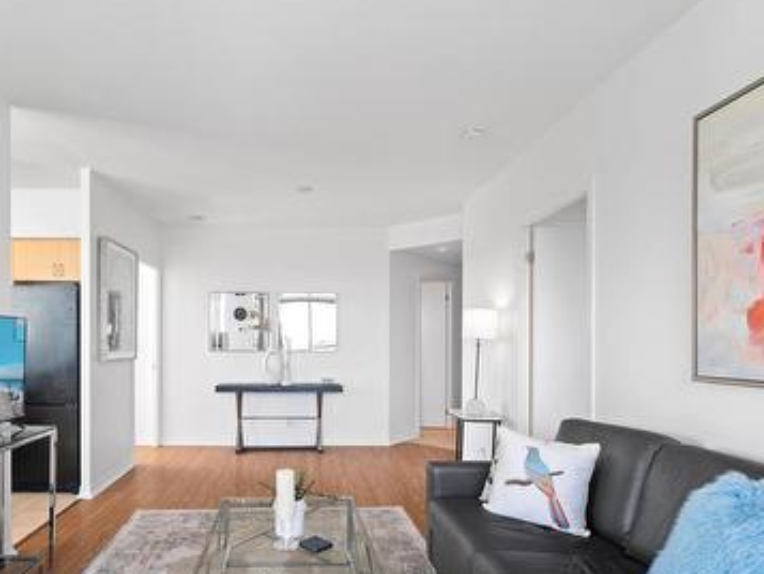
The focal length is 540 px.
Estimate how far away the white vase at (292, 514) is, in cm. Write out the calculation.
Edges: (289, 468), (289, 550)
Real span ~ 34.8 cm
Span in the image = 550 - 468 = 82 px
Distance = focal length * real span / span in the image = 540 * 34.8 / 82 = 229.2 cm
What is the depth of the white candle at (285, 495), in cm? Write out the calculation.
Edges: (286, 468), (284, 516)
Real span ~ 20.5 cm
Span in the image = sqrt((286 - 284)**2 + (516 - 468)**2) = 48 px
Distance = focal length * real span / span in the image = 540 * 20.5 / 48 = 230.6 cm
